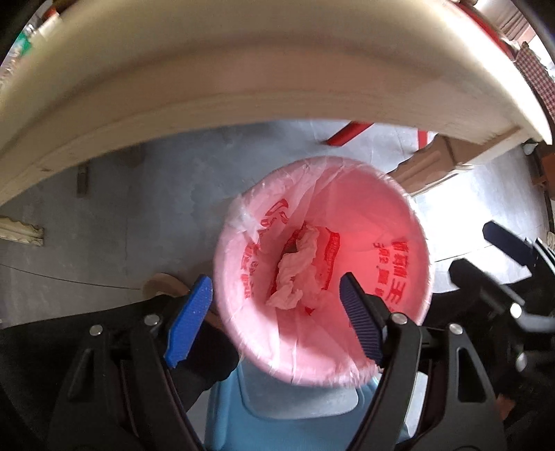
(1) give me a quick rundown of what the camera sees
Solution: A bin lined with a pink plastic bag sits on a grey tiled floor, with some crumpled tissue-like material inside it. A pale, wood-toned edge, probably a tabletop, runs across the top of the view. Black gripper parts with blue pieces come in from the bottom and right.
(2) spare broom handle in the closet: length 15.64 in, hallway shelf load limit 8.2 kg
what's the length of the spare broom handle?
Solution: The spare broom handle is 15.64 in long.
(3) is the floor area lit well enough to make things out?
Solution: Yes, it's lit well enough.
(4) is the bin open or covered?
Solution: Open at the top.
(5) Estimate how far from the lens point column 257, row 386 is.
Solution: 16 inches
